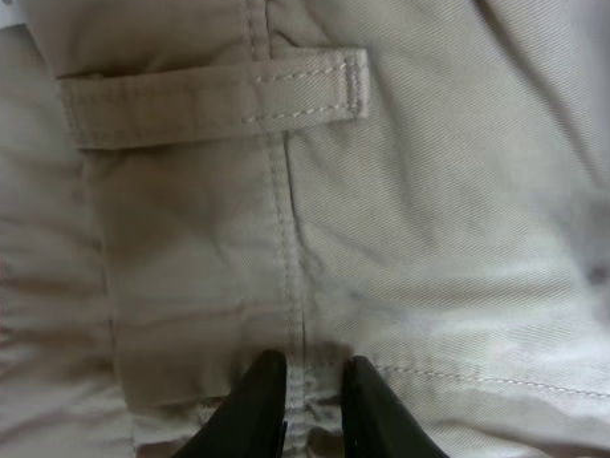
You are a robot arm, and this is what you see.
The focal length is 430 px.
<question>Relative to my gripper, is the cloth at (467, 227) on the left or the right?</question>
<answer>right</answer>
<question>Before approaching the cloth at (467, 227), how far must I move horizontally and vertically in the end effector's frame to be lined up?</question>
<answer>3.2 cm to the right; 3.1 cm up</answer>
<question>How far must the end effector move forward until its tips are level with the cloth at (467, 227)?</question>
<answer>1.0 cm</answer>
